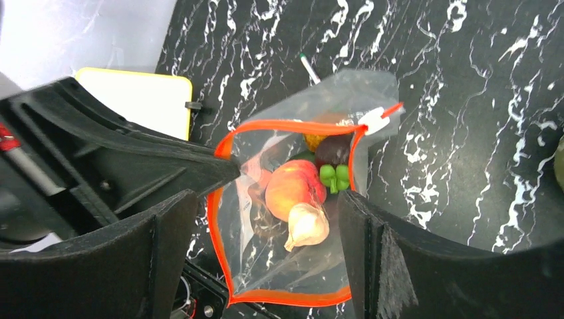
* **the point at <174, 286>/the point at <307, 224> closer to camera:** the point at <174, 286>
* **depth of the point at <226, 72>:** 55.3 centimetres
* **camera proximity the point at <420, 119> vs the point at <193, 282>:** the point at <420, 119>
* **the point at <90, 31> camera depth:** 53.8 centimetres
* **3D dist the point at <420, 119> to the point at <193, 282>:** 47.7 centimetres
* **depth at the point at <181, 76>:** 60.5 centimetres
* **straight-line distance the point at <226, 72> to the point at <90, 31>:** 26.6 centimetres
